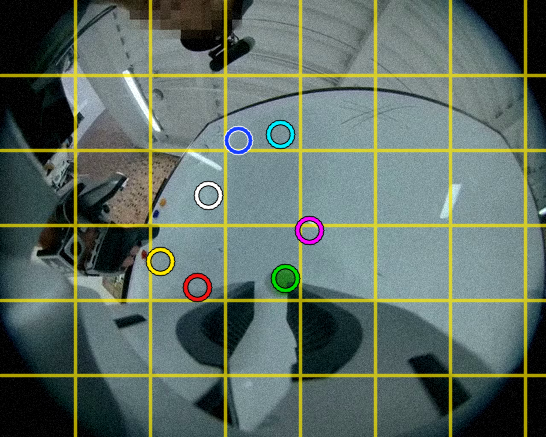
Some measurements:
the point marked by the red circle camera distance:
170 millimetres
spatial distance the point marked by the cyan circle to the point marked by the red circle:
313 millimetres
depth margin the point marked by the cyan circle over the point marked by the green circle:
106 millimetres
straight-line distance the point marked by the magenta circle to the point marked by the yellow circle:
326 millimetres
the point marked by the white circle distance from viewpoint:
242 millimetres
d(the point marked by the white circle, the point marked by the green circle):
212 millimetres
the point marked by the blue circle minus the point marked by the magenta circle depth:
141 millimetres
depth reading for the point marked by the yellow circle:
234 millimetres
